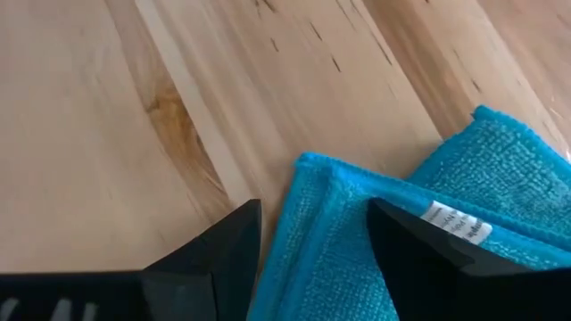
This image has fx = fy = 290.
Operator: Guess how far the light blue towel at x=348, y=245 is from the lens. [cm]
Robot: 10.3
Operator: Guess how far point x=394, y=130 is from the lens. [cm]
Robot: 10.8
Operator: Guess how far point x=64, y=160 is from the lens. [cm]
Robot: 10.6
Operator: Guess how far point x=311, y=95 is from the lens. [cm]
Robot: 10.9
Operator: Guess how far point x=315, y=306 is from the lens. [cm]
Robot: 10.1
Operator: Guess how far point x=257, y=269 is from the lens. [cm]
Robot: 10.2
